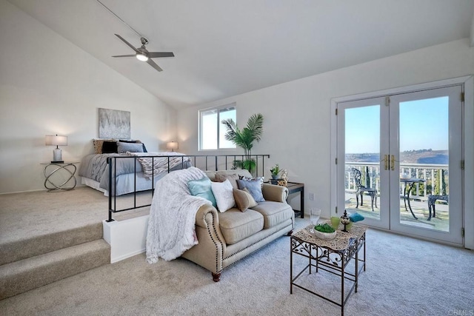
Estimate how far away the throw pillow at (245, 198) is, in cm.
246.9
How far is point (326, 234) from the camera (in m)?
1.67
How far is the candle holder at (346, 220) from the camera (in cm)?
190.2
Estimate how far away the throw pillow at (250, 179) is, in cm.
309.8
